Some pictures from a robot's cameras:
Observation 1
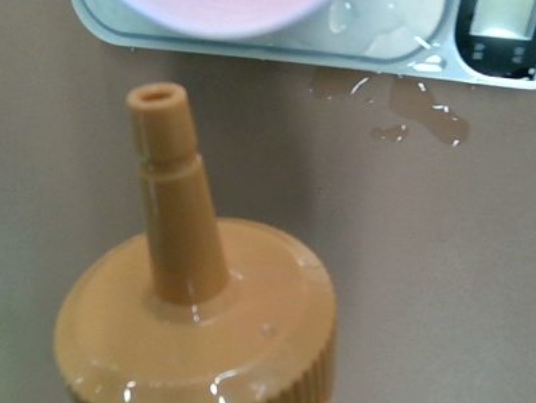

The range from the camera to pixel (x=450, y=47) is 8 inches.
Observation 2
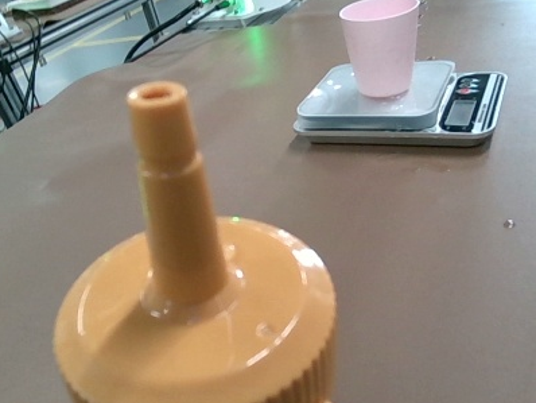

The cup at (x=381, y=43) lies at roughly 19 inches from the camera.
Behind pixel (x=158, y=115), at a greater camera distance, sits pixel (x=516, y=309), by 10 inches.
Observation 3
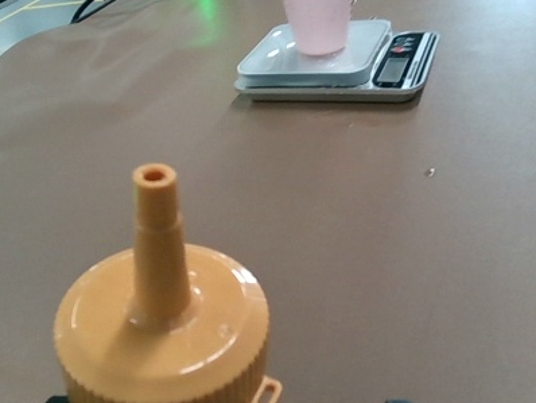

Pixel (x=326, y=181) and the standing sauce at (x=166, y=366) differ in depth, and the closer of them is the standing sauce at (x=166, y=366).
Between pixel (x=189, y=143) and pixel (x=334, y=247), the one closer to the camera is pixel (x=334, y=247).
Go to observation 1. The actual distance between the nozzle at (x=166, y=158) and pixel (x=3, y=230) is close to 11 inches.
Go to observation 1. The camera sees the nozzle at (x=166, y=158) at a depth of 3 inches.
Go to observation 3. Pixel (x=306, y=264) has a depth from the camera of 14 inches.
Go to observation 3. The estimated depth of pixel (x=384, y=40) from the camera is 23 inches.
